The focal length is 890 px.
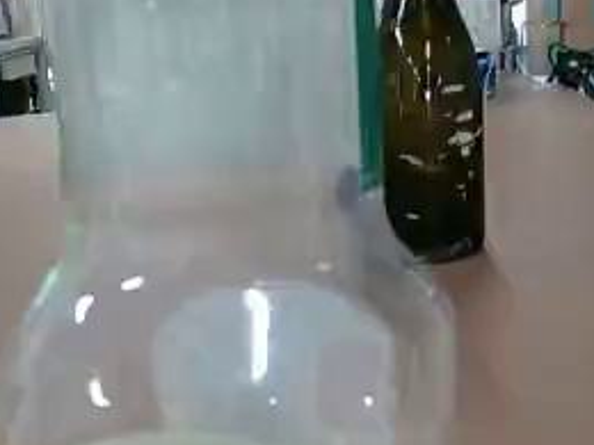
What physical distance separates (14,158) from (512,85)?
0.869m

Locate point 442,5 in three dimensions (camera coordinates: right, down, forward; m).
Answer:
(0.101, -0.149, 0.618)

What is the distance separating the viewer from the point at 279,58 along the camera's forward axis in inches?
3.97

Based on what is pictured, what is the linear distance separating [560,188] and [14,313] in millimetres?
504

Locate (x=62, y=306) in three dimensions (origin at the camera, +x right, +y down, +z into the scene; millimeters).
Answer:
(-27, 10, 102)

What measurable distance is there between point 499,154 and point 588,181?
0.555ft

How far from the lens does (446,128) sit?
623 millimetres

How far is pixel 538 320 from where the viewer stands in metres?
0.515

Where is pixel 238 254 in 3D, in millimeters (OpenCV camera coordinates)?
(-7, 4, 102)

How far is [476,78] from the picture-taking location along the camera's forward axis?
2.081 feet

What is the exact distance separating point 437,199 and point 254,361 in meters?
0.546

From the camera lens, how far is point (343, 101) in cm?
10.6

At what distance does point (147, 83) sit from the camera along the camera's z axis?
9.9 cm

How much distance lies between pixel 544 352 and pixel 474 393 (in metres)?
0.062

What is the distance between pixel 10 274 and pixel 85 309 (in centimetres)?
63.1

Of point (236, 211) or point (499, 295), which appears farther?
point (499, 295)

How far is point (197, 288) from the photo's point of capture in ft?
0.329

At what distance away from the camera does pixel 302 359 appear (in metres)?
0.099

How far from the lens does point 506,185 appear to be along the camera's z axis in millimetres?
849

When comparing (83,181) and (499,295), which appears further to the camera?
(499,295)

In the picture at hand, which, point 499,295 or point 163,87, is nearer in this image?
point 163,87
